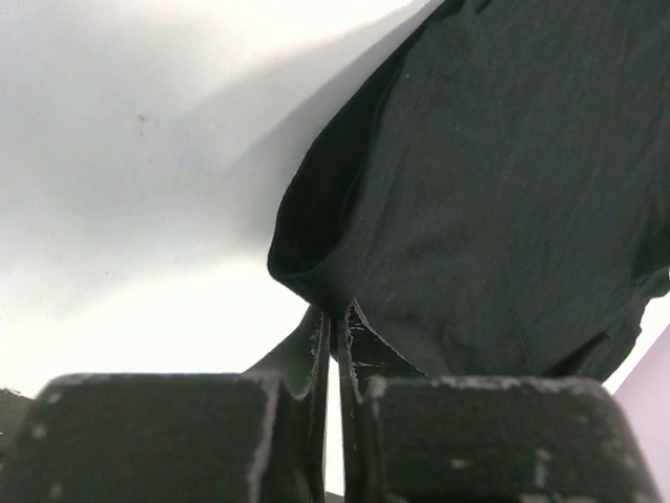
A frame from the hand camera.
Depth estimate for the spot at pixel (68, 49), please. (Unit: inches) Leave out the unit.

3.9

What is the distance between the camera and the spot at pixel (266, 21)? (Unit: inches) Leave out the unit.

4.9

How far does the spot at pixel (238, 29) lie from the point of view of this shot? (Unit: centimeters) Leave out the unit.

12.0

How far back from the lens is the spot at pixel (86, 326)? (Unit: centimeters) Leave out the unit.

13.3

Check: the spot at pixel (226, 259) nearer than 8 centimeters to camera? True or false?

False.

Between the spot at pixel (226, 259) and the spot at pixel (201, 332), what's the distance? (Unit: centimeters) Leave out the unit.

3.2

